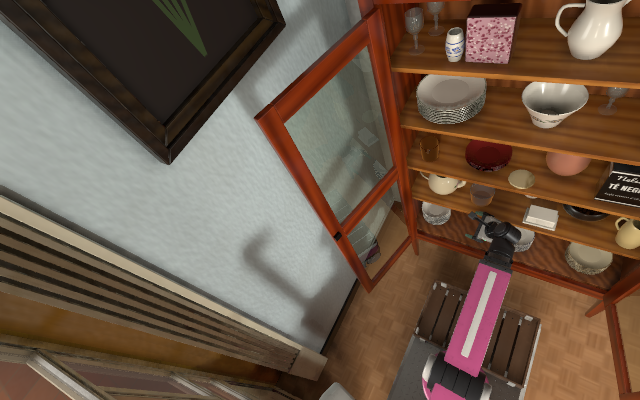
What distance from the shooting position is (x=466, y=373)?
0.984 metres

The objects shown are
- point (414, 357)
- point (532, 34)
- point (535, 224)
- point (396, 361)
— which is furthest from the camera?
point (396, 361)

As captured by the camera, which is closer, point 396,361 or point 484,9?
point 484,9

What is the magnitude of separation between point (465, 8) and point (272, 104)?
745 mm

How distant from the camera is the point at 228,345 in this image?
1192 mm

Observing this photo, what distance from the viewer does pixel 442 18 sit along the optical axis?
110.0 centimetres

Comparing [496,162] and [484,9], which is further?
[496,162]

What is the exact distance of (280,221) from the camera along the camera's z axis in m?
1.300

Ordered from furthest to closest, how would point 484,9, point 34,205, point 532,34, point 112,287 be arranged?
point 532,34
point 484,9
point 112,287
point 34,205

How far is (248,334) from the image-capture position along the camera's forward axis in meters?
1.294

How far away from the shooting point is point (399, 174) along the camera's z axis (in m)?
1.372

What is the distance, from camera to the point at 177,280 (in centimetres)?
95.4

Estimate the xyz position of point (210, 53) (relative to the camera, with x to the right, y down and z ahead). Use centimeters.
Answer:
(-28.3, -37.8, 83.8)

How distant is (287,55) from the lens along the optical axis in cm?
108.2

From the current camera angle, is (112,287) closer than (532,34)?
Yes

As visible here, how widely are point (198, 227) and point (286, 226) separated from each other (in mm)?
440

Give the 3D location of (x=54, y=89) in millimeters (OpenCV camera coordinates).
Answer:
(-492, -205, 602)

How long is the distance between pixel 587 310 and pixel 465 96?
145.3cm

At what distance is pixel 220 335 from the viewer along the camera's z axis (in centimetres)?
113.9

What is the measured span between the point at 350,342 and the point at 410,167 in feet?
4.041

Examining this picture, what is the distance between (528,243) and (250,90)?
147.2 cm

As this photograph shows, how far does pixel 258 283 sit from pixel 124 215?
0.634 metres

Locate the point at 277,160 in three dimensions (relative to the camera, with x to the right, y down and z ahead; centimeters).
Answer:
(-15.5, -14.4, 118.4)
